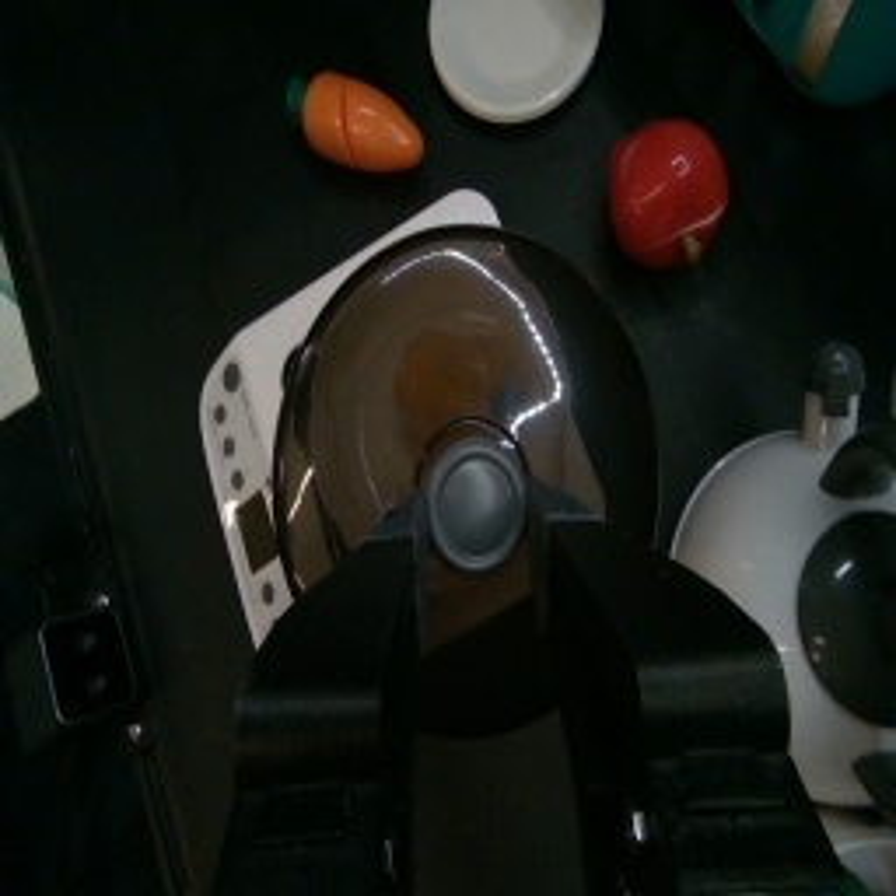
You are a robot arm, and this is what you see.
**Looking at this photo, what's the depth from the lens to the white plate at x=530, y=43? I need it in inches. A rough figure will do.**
About 13in

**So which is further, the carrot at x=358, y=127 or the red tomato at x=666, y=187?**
The carrot

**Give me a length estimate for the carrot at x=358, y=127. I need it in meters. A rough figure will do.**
About 0.09m

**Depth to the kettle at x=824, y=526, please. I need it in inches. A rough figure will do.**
About 8in

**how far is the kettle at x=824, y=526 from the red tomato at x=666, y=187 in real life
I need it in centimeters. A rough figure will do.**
About 13cm

